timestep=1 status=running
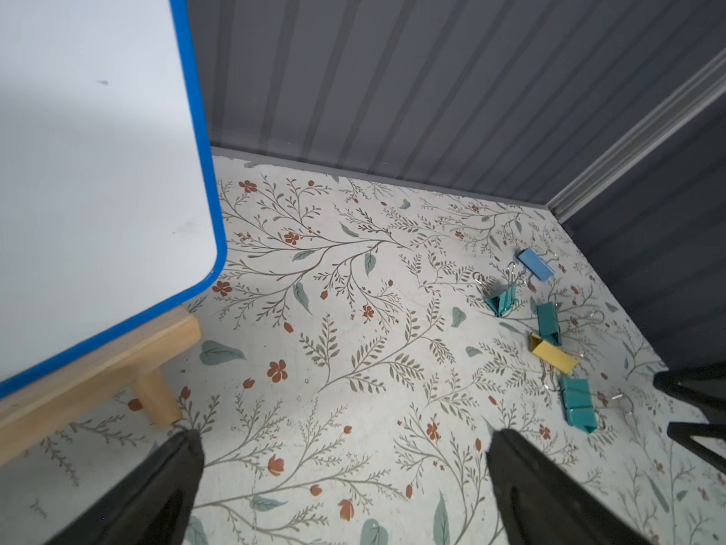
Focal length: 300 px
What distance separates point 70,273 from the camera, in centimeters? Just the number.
10.6

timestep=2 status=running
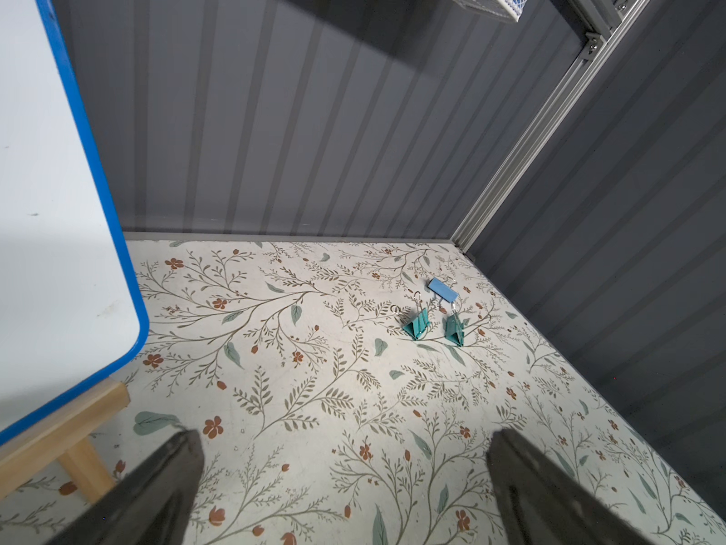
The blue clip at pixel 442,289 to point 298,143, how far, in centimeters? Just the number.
33.1

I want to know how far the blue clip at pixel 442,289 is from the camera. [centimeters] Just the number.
55.4

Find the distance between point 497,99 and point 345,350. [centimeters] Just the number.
50.8

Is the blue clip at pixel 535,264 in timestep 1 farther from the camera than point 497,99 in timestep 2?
no

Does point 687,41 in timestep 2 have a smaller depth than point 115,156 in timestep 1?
no

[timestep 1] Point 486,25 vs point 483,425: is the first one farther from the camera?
yes

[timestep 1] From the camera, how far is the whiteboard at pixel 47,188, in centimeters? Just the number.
9.2

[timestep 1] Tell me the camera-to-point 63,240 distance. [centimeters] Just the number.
10.1

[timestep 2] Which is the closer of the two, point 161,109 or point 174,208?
point 161,109

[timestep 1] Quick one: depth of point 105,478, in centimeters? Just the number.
16.2

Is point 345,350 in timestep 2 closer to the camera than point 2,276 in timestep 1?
no

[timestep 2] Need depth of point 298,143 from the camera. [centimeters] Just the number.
42.6

